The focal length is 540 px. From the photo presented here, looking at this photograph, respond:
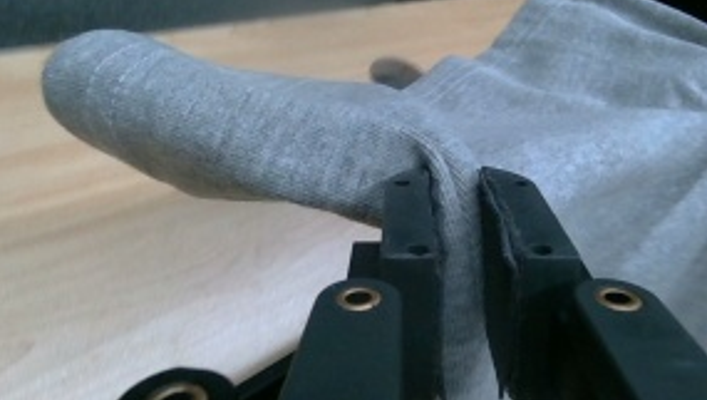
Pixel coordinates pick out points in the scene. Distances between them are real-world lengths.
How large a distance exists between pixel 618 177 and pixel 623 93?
0.065 meters

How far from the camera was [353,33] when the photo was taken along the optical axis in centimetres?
43.0

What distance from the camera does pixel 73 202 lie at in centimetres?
27.7

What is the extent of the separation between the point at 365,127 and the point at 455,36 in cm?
40.7

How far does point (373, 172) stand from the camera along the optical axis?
99 millimetres

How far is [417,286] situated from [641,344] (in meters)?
0.027

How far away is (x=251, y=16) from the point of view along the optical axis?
1437 mm

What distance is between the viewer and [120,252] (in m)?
0.269

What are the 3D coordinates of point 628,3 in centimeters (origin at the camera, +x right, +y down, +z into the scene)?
(11.5, -8.2, 21.3)

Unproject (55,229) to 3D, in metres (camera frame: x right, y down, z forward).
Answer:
(-0.139, 0.014, 0.266)

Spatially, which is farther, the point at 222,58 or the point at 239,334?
the point at 222,58

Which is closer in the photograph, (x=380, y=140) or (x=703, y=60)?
(x=380, y=140)

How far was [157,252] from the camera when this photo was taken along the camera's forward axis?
10.78 inches

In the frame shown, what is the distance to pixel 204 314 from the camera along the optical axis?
0.262m

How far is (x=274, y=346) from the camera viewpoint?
0.261 m

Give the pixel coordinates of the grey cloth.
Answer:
[286, 135]

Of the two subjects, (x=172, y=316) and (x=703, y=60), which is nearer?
(x=703, y=60)

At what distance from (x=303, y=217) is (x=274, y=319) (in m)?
0.064
